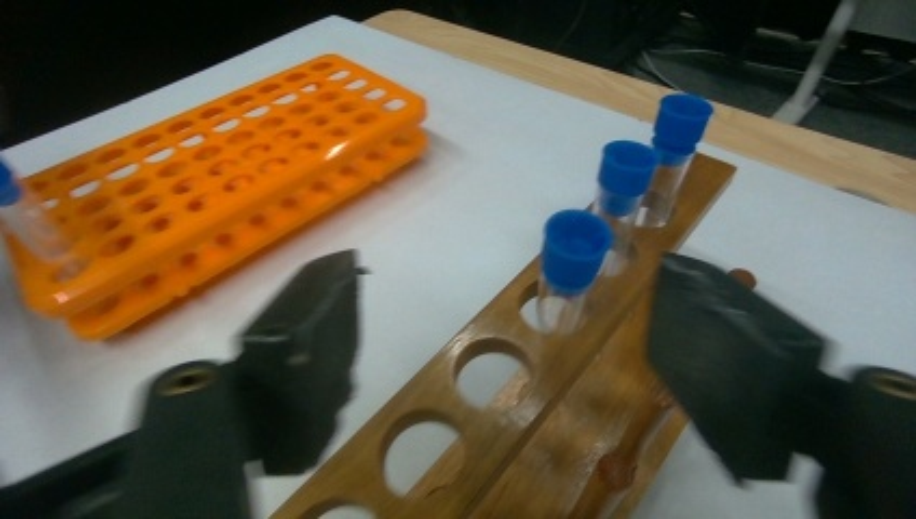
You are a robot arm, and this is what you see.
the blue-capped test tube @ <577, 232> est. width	0.013 m
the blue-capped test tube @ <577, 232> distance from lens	0.116 m
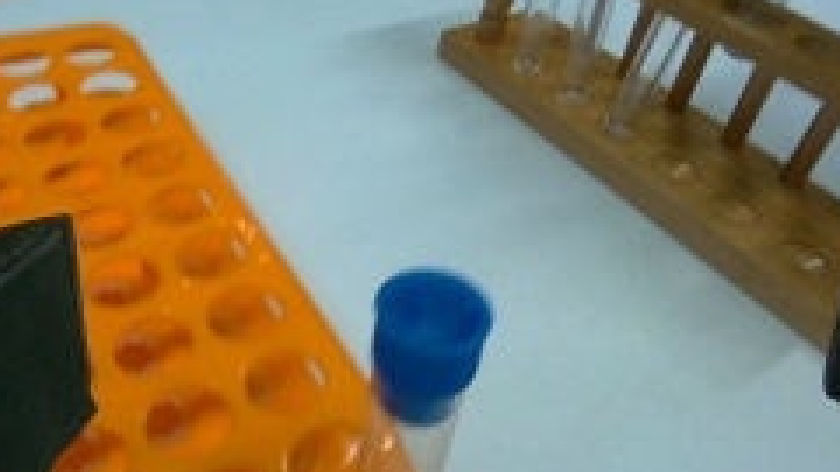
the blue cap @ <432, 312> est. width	0.014 m
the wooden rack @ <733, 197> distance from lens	0.302 m
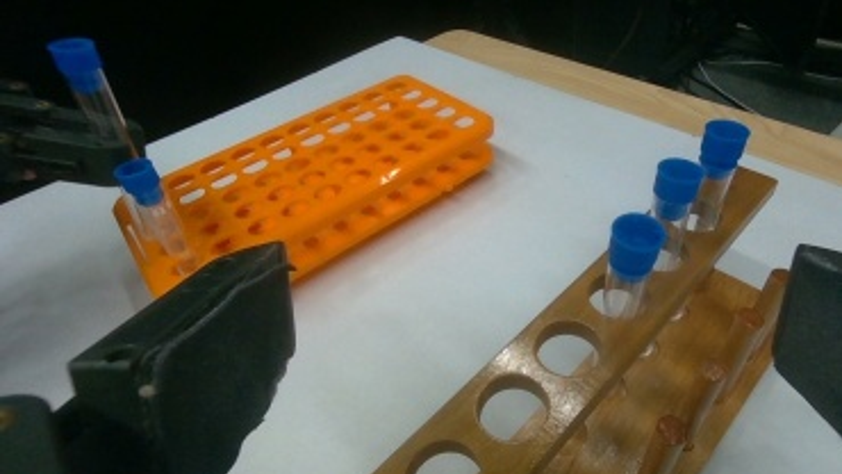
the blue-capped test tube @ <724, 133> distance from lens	0.188 m
